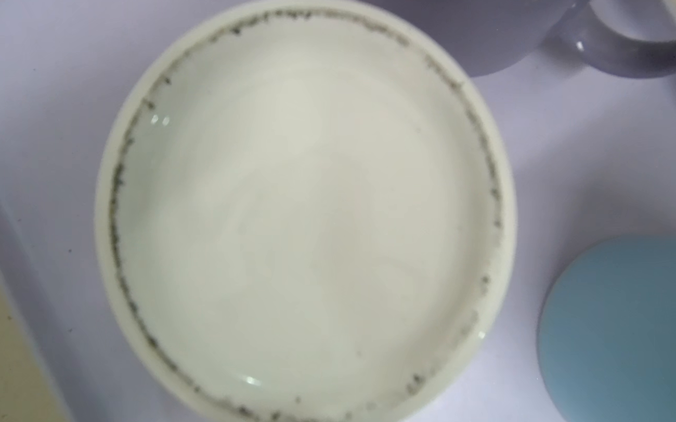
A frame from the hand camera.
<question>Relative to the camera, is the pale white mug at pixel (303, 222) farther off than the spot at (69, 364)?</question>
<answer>No.</answer>
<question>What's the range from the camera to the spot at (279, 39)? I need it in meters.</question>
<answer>0.062 meters.</answer>
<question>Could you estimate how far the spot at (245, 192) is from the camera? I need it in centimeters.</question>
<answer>6.4 centimeters.</answer>
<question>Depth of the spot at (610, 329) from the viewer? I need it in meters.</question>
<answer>0.119 meters.</answer>
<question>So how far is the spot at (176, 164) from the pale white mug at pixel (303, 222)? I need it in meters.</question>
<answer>0.026 meters.</answer>
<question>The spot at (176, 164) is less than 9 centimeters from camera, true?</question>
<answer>Yes.</answer>
